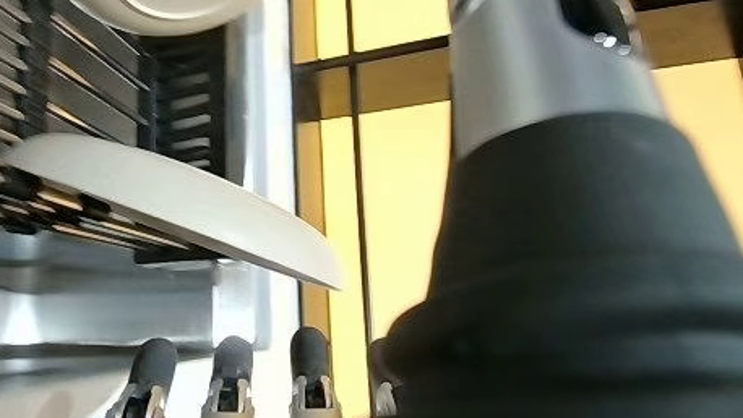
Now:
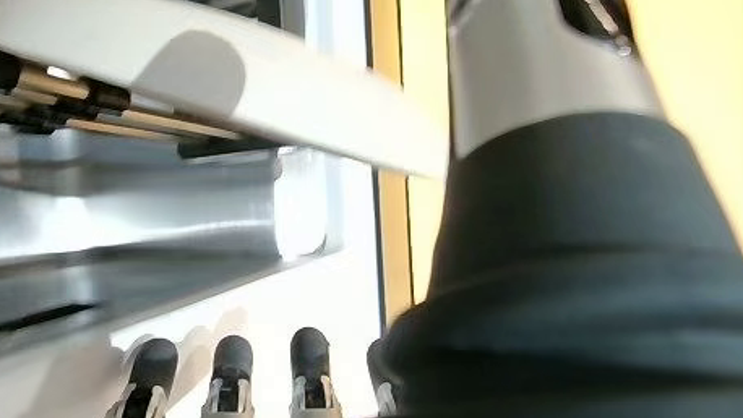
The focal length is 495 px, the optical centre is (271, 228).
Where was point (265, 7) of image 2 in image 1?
[215, 152]
